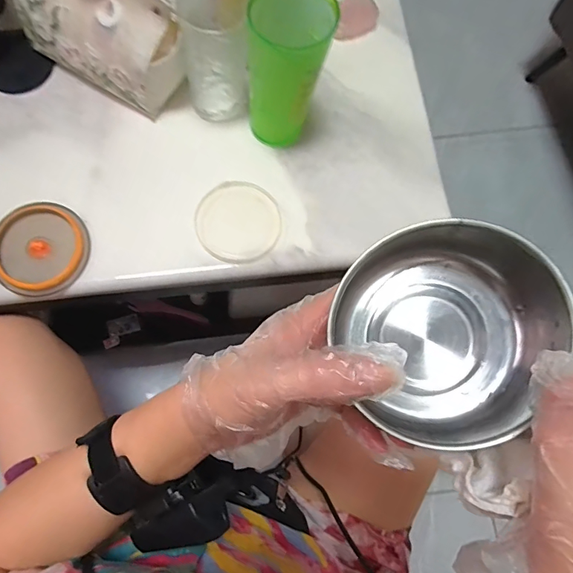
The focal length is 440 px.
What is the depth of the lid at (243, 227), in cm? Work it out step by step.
Opposite edges: (194, 222), (281, 222)
Real size ~ 10.2 cm
Apparent size = 281 - 194 = 87 px
Distance = focal length * real size / apparent size = 440 * 10.2 / 87 = 51.6 cm
